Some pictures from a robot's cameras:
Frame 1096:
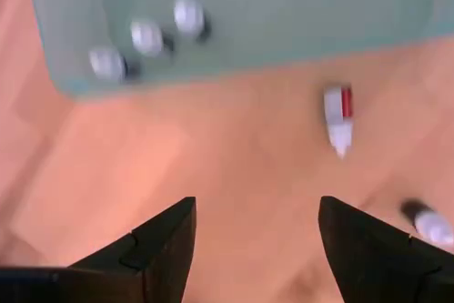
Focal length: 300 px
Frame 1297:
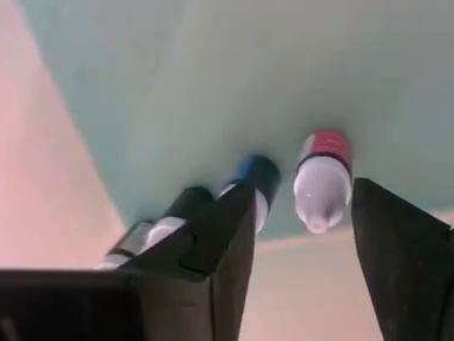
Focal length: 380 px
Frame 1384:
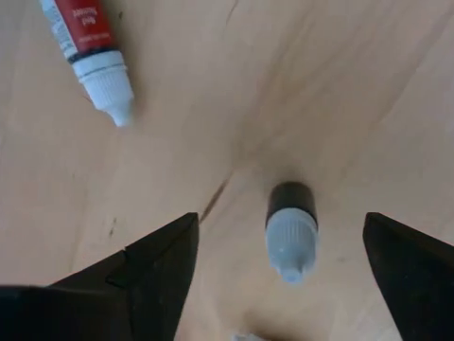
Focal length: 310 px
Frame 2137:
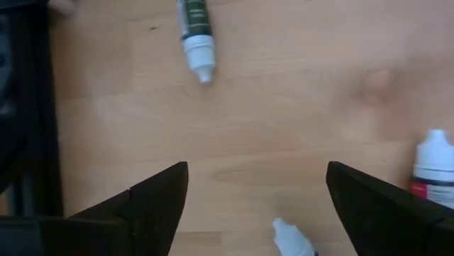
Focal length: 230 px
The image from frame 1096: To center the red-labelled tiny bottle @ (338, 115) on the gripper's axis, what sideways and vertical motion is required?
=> Right by 70 mm; up by 15 mm.
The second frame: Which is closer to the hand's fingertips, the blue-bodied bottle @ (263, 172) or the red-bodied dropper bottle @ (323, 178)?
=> The red-bodied dropper bottle.
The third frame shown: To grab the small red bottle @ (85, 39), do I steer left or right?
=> Left.
